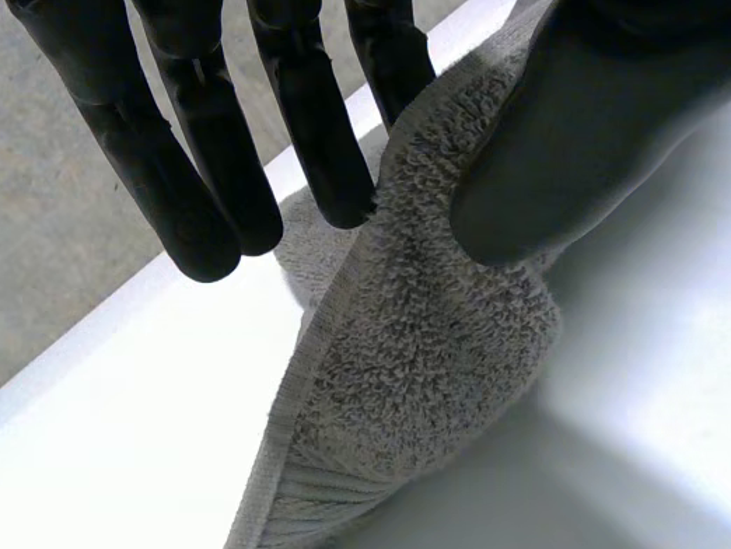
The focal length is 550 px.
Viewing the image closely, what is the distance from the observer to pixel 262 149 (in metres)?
0.757

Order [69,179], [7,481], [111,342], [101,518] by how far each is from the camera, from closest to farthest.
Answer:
[101,518], [7,481], [111,342], [69,179]

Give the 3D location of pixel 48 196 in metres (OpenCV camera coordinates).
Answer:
(-0.385, -0.094, 0.658)

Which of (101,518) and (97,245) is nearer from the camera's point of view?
(101,518)

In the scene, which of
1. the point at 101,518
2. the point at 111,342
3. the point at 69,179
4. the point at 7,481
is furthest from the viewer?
the point at 69,179

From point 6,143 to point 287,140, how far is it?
1.118 ft

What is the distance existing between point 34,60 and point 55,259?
0.234 meters

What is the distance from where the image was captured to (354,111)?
0.715 meters

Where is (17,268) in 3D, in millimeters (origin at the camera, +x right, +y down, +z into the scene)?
(-425, -8, 662)

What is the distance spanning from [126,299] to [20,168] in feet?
0.649

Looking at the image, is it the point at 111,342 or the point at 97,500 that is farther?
the point at 111,342

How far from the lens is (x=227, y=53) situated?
2.326 feet

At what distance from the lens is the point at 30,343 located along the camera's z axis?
2.256 ft

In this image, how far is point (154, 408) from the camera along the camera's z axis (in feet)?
1.244

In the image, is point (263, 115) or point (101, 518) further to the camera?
point (263, 115)

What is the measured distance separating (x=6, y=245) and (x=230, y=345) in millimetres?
436

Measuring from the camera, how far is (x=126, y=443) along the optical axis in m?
0.362

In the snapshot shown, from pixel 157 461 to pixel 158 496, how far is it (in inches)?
1.21

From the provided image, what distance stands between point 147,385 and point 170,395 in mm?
45

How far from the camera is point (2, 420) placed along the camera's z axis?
1.873 ft

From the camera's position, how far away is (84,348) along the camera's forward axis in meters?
0.590

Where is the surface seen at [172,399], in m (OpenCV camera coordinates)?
(-0.131, 0.085, 0.372)

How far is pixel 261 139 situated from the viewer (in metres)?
0.753
